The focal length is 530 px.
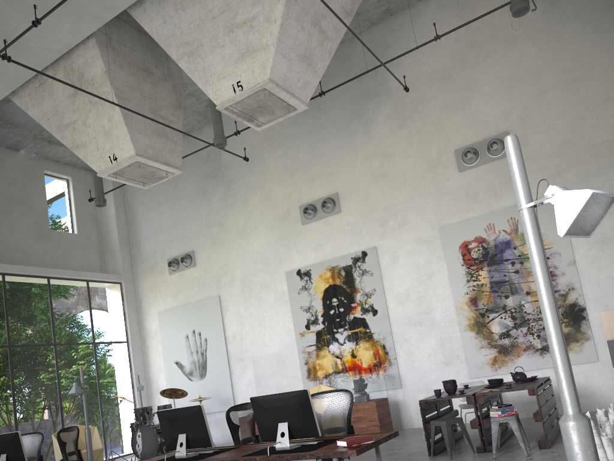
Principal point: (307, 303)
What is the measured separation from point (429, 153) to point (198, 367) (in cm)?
808

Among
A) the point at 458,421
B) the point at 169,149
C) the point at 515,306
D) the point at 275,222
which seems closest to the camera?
the point at 458,421

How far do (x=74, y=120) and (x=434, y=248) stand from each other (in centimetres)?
740

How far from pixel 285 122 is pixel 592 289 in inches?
300

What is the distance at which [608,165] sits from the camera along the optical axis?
9.04m

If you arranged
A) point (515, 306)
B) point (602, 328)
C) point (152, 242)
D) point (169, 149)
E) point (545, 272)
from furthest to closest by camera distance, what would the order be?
1. point (152, 242)
2. point (169, 149)
3. point (515, 306)
4. point (602, 328)
5. point (545, 272)

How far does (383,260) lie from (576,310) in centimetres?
379

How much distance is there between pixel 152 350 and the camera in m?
15.3

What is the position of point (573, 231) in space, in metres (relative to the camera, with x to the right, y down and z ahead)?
(6.94, -1.88, 13.71)

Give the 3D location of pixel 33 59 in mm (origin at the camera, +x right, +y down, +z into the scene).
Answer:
(-4968, -4447, 9580)

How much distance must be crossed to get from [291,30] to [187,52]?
182cm

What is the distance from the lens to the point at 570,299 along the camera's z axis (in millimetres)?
9257

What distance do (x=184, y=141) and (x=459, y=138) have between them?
7956 mm

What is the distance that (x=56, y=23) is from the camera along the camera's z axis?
8.79 m

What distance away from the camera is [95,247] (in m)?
15.7

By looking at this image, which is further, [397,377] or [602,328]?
[397,377]

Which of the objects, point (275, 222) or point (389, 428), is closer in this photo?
point (389, 428)

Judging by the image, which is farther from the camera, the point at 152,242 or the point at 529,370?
the point at 152,242

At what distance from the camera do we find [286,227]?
12440 mm

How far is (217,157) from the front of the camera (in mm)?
14226

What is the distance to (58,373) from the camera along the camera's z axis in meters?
13.1

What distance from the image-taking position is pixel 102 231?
15.9 meters

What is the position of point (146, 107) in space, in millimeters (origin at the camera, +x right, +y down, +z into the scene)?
(-3071, -3750, 10083)
